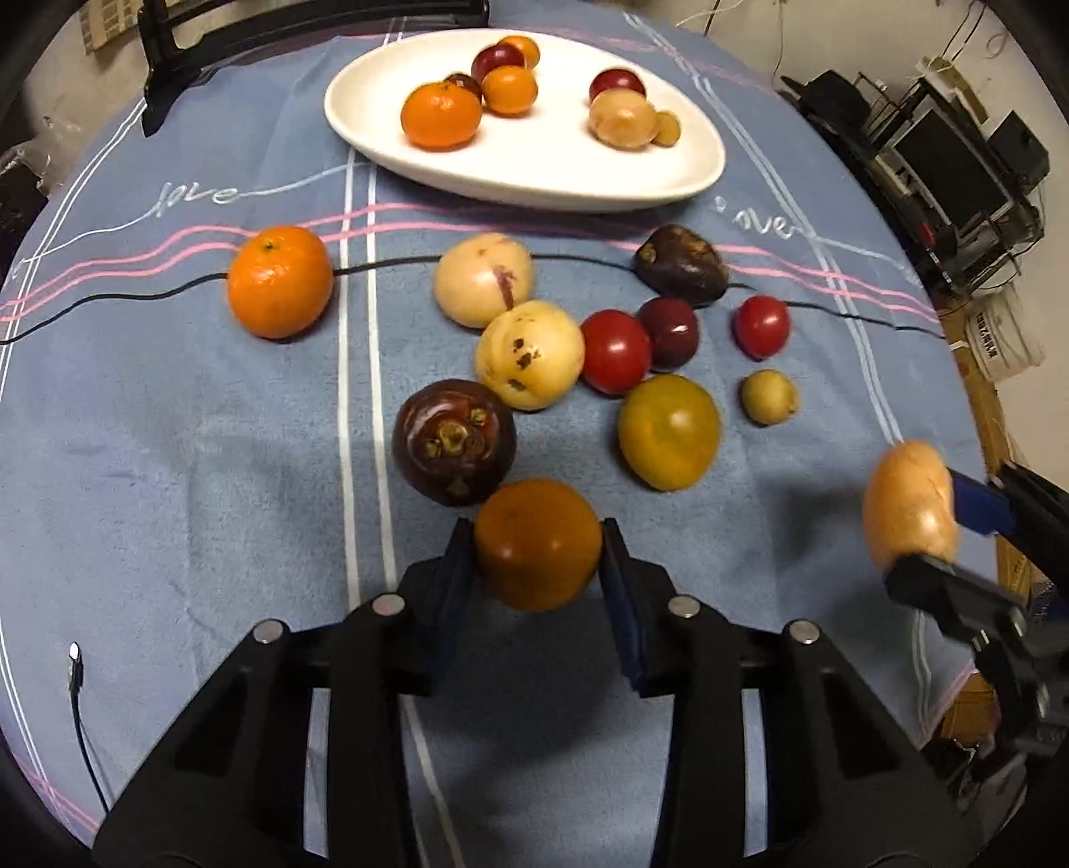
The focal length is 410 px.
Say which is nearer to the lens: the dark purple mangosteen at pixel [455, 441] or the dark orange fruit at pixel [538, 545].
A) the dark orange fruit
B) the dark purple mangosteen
A
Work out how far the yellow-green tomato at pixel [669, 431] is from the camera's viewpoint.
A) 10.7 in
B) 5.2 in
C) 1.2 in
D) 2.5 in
B
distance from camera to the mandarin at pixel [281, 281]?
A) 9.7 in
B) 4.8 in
B
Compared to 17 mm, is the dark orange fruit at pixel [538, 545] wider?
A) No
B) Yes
B
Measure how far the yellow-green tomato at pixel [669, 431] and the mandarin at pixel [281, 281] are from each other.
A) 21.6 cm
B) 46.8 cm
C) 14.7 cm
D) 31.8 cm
C
